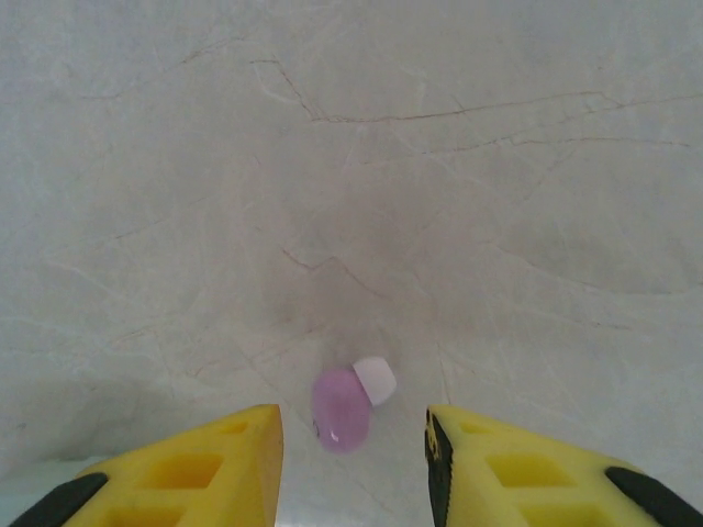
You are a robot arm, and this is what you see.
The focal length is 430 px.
The loose earbud at (x=343, y=408) is at a depth of 10.7 centimeters.
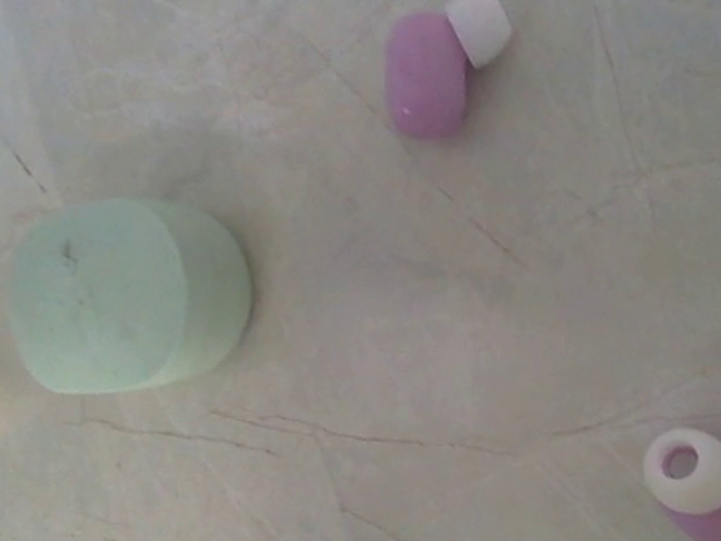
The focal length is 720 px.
The spot at pixel (x=42, y=35) is at a depth of 19.8 centimeters.
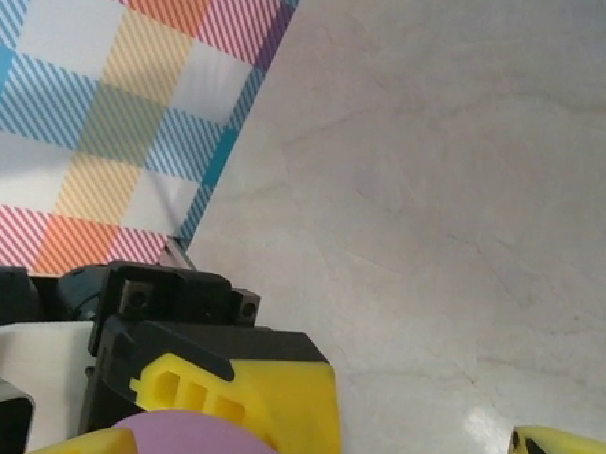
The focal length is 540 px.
The spot at pixel (x=85, y=125) is at a depth of 63.6 centimeters.
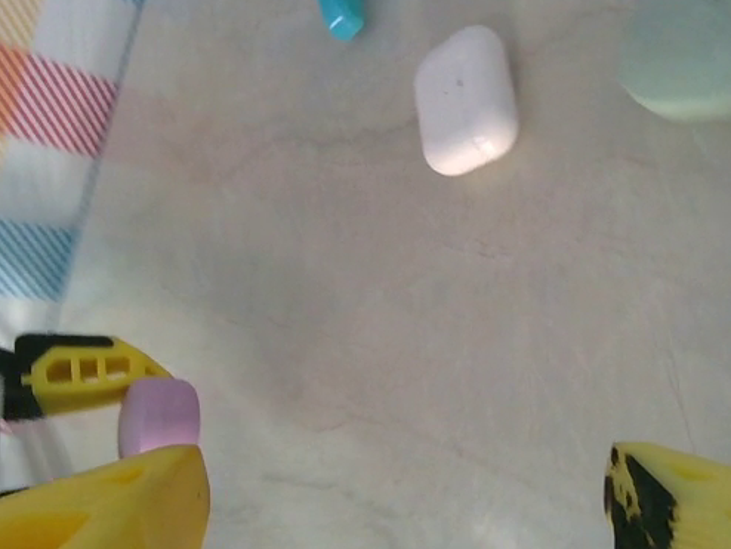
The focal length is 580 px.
The white case at (x=466, y=101) is at a depth of 22.8 centimeters.
